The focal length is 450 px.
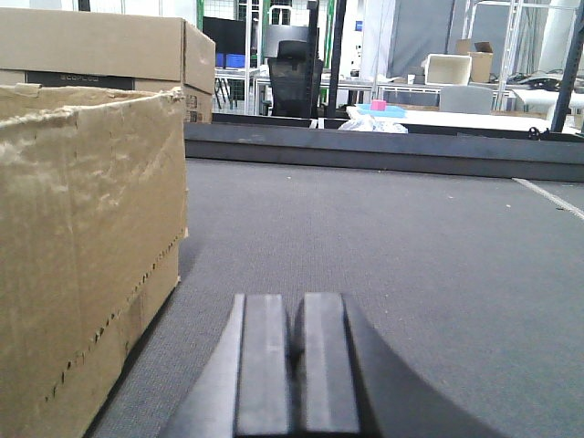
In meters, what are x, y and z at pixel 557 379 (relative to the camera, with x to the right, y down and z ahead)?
(0.211, 0.140, 0.362)

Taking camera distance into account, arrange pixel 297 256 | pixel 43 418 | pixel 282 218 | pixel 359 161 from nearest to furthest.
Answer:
pixel 43 418 < pixel 297 256 < pixel 282 218 < pixel 359 161

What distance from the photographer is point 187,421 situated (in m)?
0.07

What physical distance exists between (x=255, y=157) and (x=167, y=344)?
74.8 cm

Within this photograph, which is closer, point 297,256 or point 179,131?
point 179,131

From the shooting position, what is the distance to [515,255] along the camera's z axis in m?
0.59

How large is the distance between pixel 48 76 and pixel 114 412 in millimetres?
1081

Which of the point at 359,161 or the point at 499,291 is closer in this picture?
the point at 499,291

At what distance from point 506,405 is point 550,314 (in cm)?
16.6

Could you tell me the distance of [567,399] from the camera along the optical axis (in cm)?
33.9

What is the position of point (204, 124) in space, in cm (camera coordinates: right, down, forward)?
(-20.8, -18.9, 107.7)

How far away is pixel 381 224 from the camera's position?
685 mm

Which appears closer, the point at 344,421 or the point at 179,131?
the point at 344,421

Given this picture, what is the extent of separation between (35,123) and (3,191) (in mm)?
36

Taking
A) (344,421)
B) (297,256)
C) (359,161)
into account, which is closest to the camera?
(344,421)

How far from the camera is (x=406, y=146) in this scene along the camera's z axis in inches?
42.14

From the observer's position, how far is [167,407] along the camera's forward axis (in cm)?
31.1

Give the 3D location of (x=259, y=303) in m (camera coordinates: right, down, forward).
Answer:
(-0.008, 0.024, 0.107)

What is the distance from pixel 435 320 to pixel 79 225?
0.33 m

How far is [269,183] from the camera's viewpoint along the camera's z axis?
895mm

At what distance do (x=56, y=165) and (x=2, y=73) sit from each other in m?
1.17

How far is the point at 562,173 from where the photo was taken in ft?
3.36

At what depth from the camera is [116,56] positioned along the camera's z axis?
1.10 m
